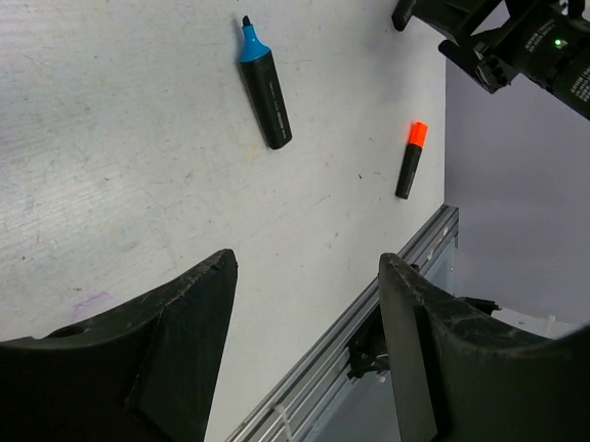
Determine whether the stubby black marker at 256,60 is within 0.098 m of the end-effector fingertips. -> No
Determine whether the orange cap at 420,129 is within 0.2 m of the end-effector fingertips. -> No
